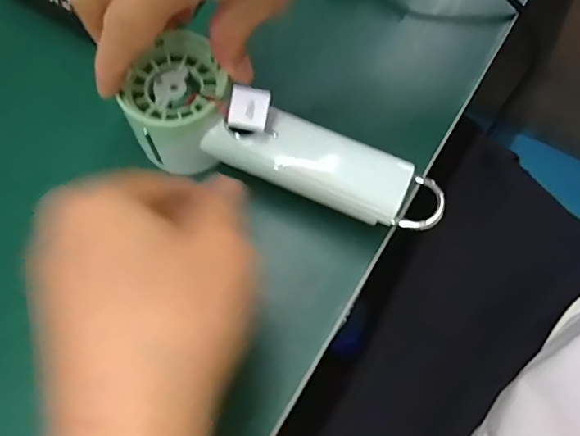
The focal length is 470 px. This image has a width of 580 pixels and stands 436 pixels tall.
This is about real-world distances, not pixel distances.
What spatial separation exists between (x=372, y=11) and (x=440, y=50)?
0.065m

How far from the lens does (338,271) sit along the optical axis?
0.286m

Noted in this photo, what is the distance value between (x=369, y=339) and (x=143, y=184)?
0.311 m

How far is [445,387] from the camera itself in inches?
16.88

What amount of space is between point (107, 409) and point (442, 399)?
36.0 cm

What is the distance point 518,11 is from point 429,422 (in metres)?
0.351

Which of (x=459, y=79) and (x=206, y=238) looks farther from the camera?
(x=459, y=79)

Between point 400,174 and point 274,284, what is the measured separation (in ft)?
0.329

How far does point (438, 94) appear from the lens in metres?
0.406

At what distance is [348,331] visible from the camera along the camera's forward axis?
1.476 feet

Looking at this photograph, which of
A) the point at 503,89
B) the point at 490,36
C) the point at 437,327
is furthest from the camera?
the point at 503,89

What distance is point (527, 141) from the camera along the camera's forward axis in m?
1.230

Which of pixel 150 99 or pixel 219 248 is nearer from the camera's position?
pixel 219 248

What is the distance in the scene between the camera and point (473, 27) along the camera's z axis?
0.369m

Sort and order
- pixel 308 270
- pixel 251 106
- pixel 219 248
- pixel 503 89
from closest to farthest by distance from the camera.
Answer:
pixel 219 248, pixel 251 106, pixel 308 270, pixel 503 89

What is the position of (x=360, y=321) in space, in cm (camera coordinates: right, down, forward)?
(6.8, 10.0, 45.0)

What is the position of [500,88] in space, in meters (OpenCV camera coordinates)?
(0.526, -0.324, 1.169)

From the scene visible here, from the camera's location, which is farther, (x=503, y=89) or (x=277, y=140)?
(x=503, y=89)

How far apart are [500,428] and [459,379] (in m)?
0.115

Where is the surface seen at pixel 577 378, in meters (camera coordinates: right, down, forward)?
(0.173, 0.096, 0.281)

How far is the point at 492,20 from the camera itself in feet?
1.187

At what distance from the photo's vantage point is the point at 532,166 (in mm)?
1250

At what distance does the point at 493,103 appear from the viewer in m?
1.218
